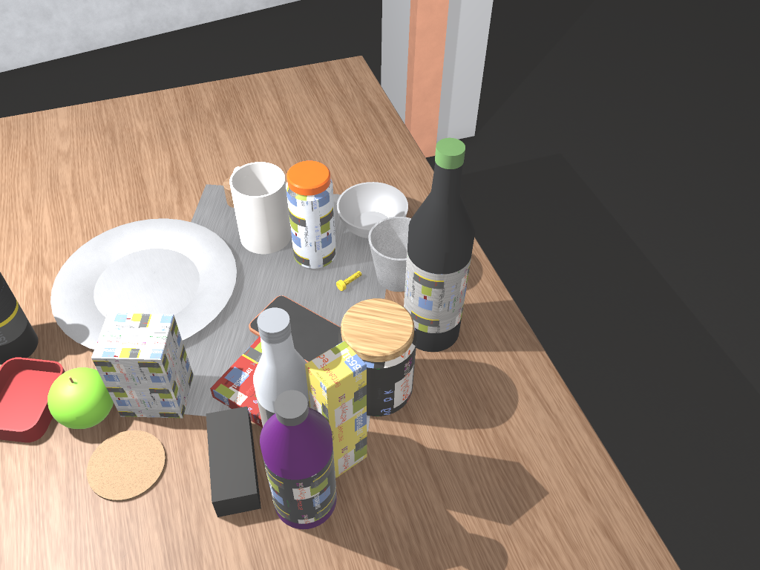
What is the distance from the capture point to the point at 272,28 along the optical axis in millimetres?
3199

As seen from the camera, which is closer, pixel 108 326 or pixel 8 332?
pixel 108 326

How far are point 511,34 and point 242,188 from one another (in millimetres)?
2526

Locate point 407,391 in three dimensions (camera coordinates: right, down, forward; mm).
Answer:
(33, 127, 839)

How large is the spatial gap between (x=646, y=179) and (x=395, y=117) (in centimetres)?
157.5

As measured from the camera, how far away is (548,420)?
851 millimetres

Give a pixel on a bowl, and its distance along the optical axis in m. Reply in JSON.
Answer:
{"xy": [369, 205], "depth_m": 1.086}

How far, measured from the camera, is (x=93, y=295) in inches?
38.08

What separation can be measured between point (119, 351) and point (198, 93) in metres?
0.69

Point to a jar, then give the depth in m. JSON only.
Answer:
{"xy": [383, 351], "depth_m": 0.760}

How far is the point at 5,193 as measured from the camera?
1110mm

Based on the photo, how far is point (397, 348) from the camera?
763mm

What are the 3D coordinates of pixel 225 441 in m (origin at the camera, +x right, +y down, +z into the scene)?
(-0.172, 0.175, 0.784)

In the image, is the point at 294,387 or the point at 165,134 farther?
the point at 165,134

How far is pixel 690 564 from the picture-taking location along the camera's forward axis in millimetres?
1618

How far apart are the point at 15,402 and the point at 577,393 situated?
1458mm

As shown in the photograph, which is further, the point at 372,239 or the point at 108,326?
the point at 372,239

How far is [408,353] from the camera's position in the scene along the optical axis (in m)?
0.78

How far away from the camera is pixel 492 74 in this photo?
2.97 m
